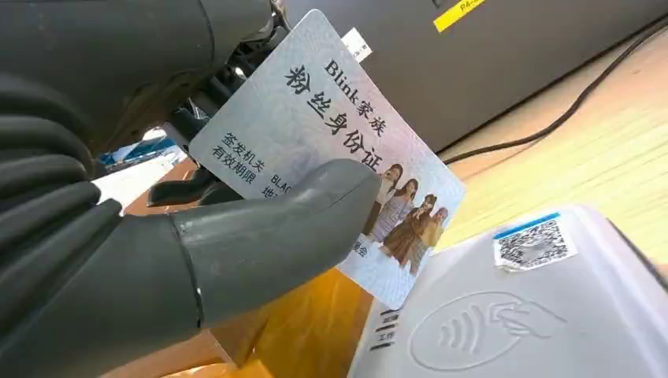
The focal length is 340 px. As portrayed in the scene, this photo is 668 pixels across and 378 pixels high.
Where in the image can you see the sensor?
(504, 314)

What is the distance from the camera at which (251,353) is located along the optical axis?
120mm

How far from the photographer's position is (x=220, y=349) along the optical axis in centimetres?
11.2

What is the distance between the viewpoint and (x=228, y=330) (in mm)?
116
